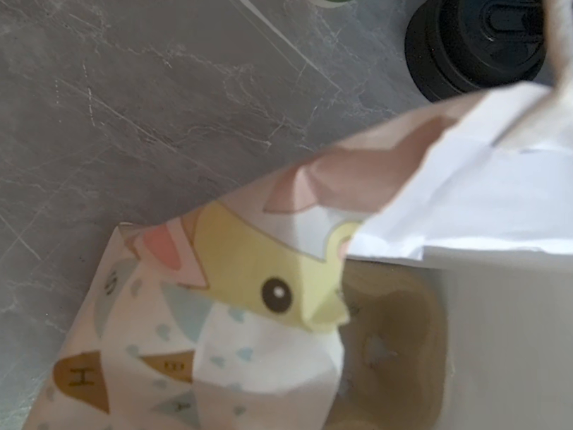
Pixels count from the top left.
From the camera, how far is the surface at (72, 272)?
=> approximately 288 millimetres
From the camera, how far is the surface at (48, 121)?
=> approximately 287 millimetres
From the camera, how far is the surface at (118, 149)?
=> approximately 302 millimetres
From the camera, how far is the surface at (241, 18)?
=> approximately 337 millimetres
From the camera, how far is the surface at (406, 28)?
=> approximately 385 millimetres
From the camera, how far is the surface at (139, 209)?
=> approximately 305 millimetres
